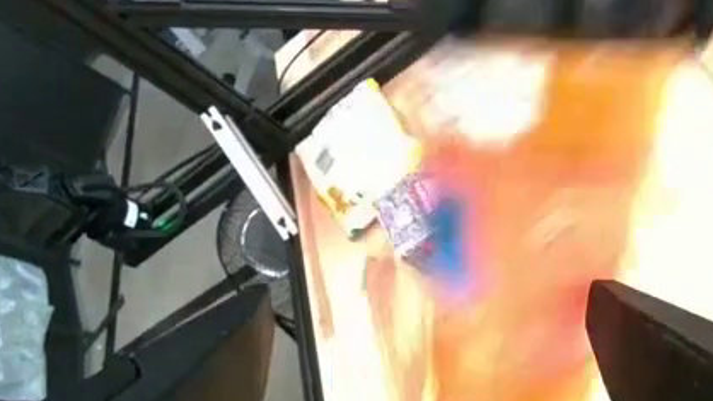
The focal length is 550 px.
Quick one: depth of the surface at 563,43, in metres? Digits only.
0.09
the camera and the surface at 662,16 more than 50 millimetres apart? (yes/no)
Yes
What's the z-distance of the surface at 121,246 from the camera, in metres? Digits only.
0.72
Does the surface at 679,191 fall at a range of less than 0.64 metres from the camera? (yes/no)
Yes
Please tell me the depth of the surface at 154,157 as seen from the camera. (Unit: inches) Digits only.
109
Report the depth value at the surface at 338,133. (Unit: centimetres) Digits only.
53
